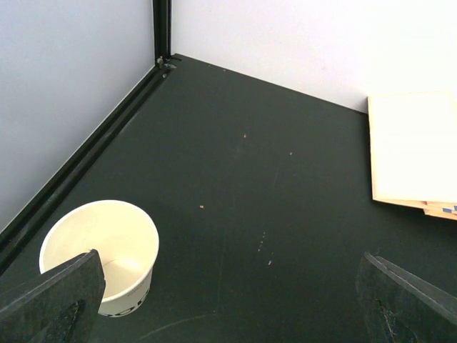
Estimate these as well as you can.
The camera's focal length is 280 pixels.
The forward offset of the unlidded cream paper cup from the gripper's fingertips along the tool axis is 14.5 centimeters.
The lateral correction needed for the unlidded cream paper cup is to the left.
